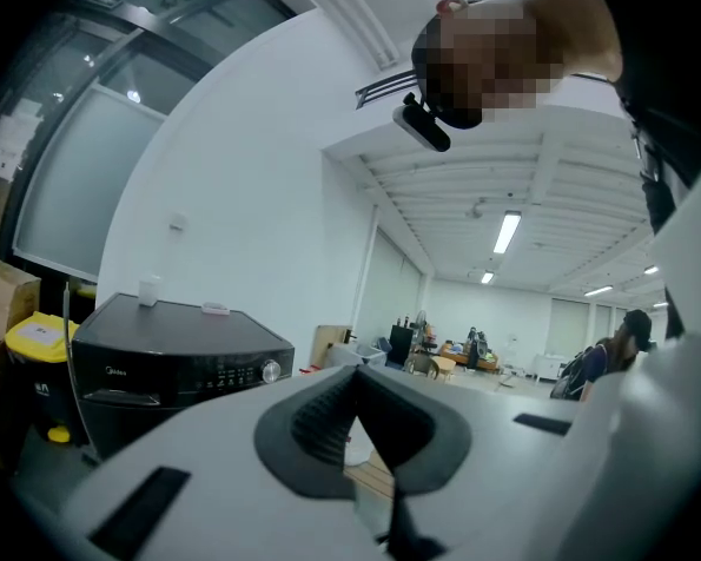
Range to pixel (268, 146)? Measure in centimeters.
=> Roughly 107.2 centimeters.
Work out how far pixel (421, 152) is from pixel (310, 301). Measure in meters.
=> Close to 1.823 meters.
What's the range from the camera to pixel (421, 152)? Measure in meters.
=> Estimated at 1.468 meters.
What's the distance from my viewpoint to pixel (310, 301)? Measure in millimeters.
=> I'd say 1644 millimeters.
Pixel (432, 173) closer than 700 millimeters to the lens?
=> No
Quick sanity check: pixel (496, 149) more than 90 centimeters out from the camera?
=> Yes
